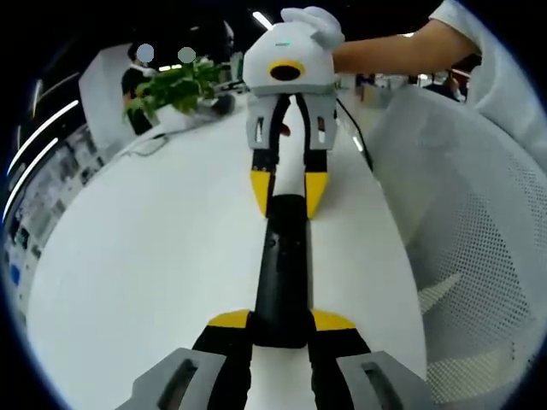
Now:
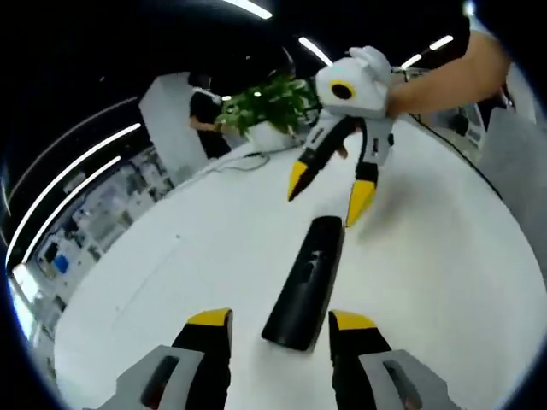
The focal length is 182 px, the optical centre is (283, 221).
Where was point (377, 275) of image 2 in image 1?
[174, 259]
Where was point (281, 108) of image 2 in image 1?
[182, 92]
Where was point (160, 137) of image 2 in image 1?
[94, 114]
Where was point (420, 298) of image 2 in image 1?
[197, 286]
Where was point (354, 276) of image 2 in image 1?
[160, 258]
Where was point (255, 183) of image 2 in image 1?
[144, 169]
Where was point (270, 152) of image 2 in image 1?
[174, 133]
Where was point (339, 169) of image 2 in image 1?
[208, 153]
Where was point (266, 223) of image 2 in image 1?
[132, 210]
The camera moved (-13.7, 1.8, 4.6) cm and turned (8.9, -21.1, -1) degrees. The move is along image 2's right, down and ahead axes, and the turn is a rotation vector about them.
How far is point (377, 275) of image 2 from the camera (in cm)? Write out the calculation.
In image 1: (174, 259)
Lens distortion: too large to triangulate
Estimated depth ≈ 14.4 cm
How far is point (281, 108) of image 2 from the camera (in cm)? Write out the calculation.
In image 1: (182, 92)
Lens distortion: too large to triangulate
Estimated depth ≈ 52.9 cm
